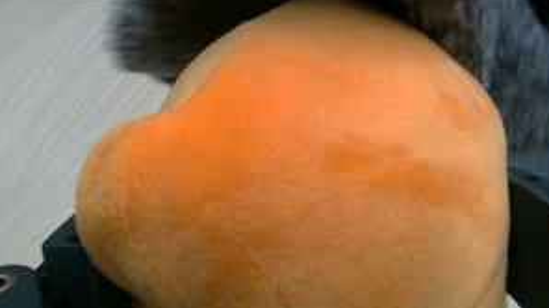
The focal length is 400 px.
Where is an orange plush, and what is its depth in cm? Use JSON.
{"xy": [292, 216], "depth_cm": 5.9}
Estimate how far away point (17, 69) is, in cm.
35.1
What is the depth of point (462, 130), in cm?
6.7
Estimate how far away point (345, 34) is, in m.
0.072
